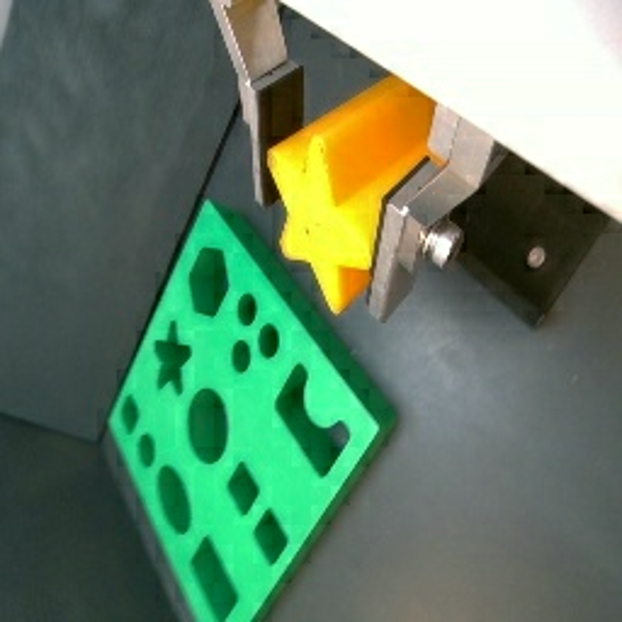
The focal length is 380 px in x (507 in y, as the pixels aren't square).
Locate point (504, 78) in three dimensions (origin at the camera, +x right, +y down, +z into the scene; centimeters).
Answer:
(3.6, -3.1, 6.7)

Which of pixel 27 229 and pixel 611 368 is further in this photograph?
pixel 27 229

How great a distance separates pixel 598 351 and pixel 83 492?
54.4 cm

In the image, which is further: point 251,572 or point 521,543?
point 251,572

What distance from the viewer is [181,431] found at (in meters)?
0.374

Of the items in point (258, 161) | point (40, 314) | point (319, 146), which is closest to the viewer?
point (319, 146)

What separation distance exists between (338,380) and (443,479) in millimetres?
102

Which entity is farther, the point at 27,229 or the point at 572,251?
the point at 27,229

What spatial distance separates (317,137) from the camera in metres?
0.122

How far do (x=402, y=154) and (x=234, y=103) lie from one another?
0.316 metres

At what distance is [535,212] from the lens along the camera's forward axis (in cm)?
26.5

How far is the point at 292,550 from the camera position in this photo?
11.98 inches

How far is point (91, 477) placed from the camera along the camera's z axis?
1.607ft

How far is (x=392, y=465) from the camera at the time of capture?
31.7 centimetres

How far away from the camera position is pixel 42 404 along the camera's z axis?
1.598ft

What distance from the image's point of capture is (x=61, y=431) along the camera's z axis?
0.505 meters

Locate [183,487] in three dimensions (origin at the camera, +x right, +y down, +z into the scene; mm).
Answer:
(-130, 141, 409)

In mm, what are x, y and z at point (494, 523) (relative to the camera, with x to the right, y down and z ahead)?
(140, 115, 276)

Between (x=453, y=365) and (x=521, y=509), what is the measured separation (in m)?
0.088

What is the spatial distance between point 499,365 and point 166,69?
1.231 feet

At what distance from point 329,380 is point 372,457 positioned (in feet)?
0.241

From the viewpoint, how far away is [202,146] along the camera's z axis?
0.418 metres

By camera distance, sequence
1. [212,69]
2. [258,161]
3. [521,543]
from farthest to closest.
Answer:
[212,69] > [521,543] > [258,161]
